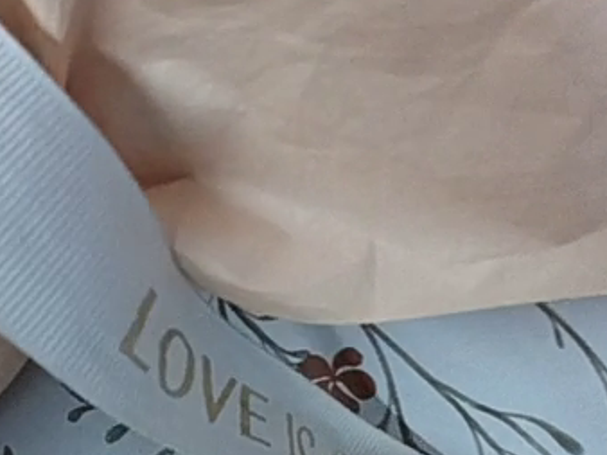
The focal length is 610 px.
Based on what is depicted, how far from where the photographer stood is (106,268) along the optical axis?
2.76 inches

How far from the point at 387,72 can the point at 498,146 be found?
0.016 meters

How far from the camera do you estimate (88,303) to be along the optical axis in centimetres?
6.9

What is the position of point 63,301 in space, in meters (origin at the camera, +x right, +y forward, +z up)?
(-0.027, 0.066, -0.009)

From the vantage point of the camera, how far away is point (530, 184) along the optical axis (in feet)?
0.234

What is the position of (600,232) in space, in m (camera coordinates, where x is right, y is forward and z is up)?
(0.039, 0.074, -0.001)

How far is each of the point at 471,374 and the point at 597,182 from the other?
62 millimetres

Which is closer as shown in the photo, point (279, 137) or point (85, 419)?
point (279, 137)

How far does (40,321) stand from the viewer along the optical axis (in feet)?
0.208

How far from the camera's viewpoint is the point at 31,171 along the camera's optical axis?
60 millimetres

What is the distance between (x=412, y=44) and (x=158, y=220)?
0.130 ft

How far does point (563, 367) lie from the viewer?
11.8 centimetres

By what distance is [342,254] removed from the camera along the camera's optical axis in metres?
0.084

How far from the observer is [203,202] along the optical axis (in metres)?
0.085

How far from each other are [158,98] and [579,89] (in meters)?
0.051

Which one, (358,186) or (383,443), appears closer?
(358,186)

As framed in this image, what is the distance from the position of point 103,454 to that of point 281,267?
66 millimetres

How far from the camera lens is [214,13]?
6.5cm

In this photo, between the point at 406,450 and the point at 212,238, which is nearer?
the point at 212,238

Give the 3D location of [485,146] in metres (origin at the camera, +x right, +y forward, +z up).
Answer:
(0.021, 0.069, 0.009)
